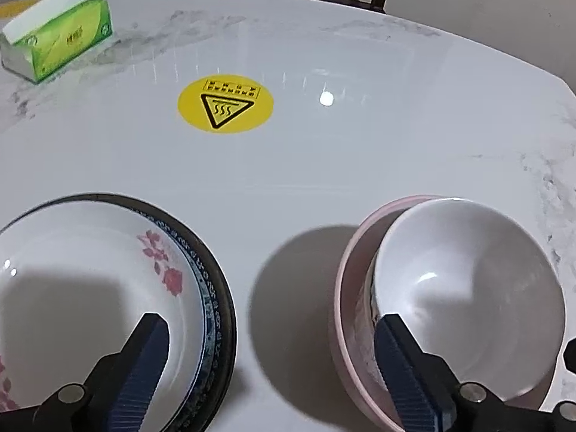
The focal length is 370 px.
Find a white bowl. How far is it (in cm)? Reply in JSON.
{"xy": [463, 275], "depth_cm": 20.8}
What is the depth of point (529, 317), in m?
0.173
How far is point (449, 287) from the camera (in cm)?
20.9
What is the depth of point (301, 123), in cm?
36.0
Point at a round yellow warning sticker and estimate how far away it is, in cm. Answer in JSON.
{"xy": [221, 102], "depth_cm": 36.5}
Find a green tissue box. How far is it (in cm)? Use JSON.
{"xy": [52, 32], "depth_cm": 34.0}
